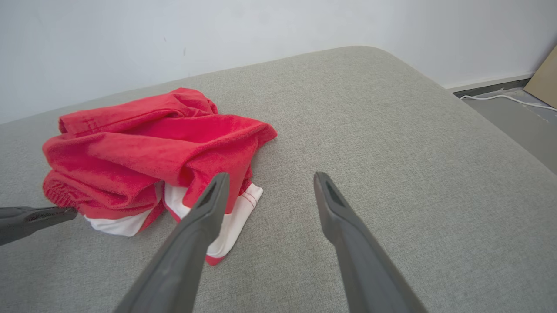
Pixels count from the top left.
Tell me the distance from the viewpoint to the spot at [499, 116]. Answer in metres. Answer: The depth is 0.750 m.
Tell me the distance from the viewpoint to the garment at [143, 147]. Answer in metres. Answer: The depth is 0.142 m.
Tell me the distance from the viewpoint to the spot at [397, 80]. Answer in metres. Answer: The depth is 0.331 m.
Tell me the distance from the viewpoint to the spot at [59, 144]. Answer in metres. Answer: The depth is 0.141 m.
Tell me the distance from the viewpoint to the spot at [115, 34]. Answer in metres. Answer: The depth is 0.458 m.
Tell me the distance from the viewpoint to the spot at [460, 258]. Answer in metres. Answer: The depth is 0.164 m.
